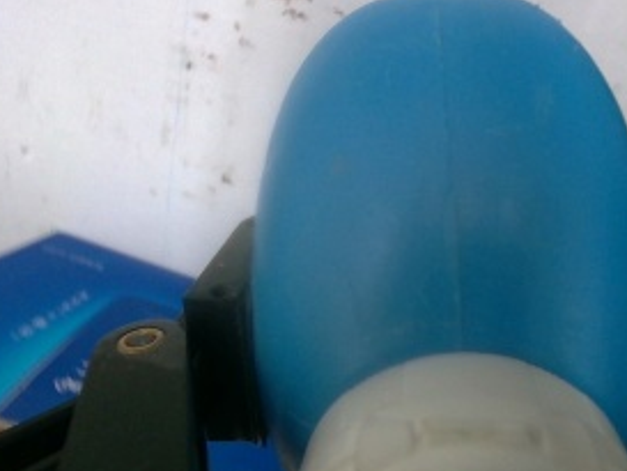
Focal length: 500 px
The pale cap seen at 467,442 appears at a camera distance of 0.049 meters.
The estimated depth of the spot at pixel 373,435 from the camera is 0.053 meters.
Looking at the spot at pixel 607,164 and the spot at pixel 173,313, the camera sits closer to the spot at pixel 607,164.
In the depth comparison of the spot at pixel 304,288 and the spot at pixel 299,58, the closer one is the spot at pixel 304,288.
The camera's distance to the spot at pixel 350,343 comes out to 0.067 meters.
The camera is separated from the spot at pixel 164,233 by 0.380 meters.
